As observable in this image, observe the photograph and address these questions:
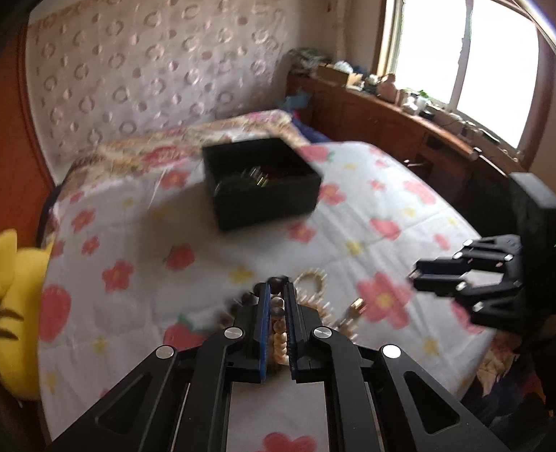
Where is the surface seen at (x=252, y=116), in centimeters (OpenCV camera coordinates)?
(-16.4, -70.6, 129.5)

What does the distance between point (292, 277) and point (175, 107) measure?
1998mm

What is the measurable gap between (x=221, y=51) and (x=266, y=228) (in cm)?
198.4

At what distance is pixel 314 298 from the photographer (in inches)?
7.88

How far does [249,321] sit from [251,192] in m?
0.16

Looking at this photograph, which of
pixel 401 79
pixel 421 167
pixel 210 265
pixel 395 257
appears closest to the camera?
pixel 210 265

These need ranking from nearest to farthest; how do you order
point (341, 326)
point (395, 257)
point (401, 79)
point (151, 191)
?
point (341, 326)
point (395, 257)
point (151, 191)
point (401, 79)

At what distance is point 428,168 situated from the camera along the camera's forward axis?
1.11 meters

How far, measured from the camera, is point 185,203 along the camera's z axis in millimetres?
283

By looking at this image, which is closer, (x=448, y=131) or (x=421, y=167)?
(x=421, y=167)

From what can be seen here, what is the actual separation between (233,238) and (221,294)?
0.234 feet

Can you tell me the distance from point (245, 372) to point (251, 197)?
0.19 metres

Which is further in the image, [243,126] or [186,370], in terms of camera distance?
[243,126]

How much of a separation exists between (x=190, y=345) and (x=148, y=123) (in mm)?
2025

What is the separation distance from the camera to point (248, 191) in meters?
0.23

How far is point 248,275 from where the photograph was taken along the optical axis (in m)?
0.21

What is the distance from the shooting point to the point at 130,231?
23.9 centimetres

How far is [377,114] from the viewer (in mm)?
1285

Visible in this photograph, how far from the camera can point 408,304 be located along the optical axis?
197mm

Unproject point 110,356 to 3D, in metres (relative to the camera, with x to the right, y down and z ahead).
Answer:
(-0.152, 0.116, 0.131)

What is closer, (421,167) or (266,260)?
(266,260)

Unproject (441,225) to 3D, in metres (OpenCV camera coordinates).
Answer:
(0.274, -0.004, 0.300)

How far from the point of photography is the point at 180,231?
0.25m
